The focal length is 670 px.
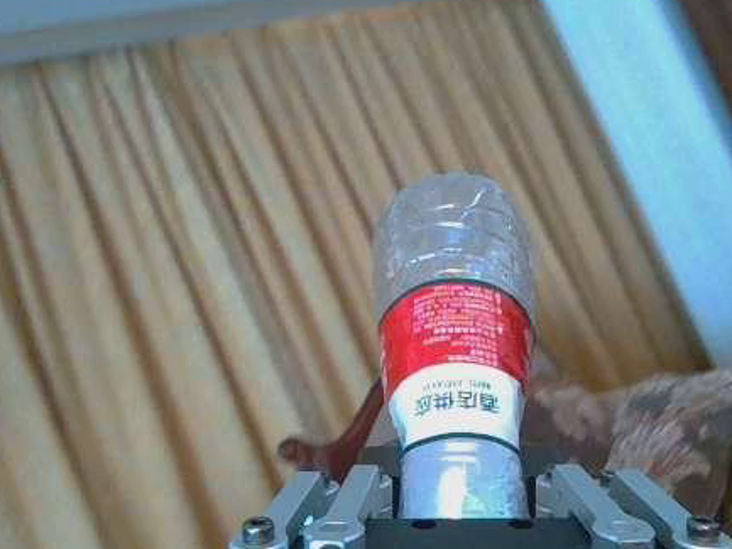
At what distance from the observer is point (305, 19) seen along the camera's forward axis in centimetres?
262.7

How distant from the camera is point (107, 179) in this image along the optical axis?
2184 mm

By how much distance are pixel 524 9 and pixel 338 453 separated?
229.0 centimetres

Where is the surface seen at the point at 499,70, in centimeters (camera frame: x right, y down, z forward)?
(58.1, -88.6, 289.4)

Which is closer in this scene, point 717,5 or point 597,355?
point 717,5

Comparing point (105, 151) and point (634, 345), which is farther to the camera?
point (634, 345)

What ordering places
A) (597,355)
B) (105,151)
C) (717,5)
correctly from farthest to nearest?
(597,355) → (105,151) → (717,5)

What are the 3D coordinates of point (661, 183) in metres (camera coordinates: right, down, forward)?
(1.033, -0.320, 2.264)

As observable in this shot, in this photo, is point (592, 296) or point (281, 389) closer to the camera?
point (281, 389)

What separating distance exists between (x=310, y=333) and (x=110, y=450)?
2.308 feet

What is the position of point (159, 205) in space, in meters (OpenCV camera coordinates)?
(-0.657, -0.220, 2.210)

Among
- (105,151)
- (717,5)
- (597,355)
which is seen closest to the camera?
(717,5)

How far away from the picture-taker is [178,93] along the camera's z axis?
2.362 metres

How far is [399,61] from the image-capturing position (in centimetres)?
272.2

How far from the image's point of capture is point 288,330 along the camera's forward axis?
2.259 m

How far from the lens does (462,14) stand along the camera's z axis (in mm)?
2909

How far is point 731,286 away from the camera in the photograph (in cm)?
213.6

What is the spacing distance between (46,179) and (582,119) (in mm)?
2135

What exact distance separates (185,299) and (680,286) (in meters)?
1.700

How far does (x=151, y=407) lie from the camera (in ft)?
6.656

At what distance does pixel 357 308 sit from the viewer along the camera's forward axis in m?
2.366

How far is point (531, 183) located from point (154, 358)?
5.398ft

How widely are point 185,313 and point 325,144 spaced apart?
0.823 metres
